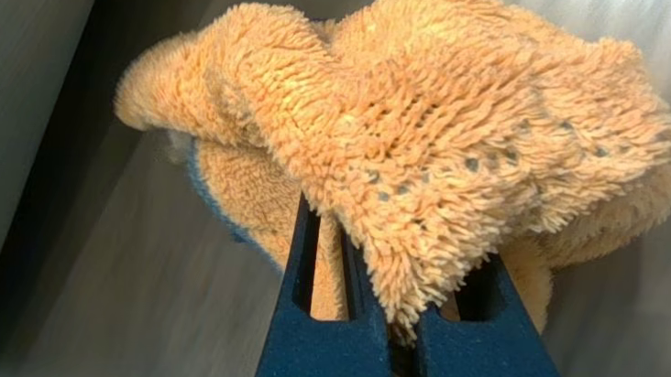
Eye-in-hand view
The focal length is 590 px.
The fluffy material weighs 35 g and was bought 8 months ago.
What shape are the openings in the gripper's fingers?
Long and narrow slots
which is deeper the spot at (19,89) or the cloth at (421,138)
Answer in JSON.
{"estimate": "spot at (19,89)"}
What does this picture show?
It shows a robot gripper at a crumpled, fluffy orange cloth above a greyish surface.
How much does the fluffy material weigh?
The fluffy material weighs 35 g.
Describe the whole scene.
A fluffy orange cloth with a blue edge is bunched up at the tips of a dark two-fingered gripper. Small holes or worn spots show in its pile. Behind it is a plain, blurry grey-brown surface.
